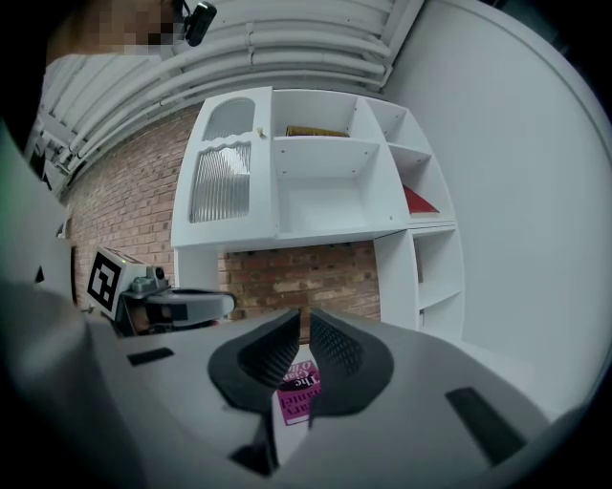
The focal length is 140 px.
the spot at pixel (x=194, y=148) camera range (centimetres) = 36.1
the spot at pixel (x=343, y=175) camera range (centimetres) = 64.2
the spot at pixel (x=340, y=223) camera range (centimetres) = 62.8
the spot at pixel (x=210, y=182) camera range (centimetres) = 35.8
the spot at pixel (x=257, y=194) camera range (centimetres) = 34.9
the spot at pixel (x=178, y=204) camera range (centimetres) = 33.1
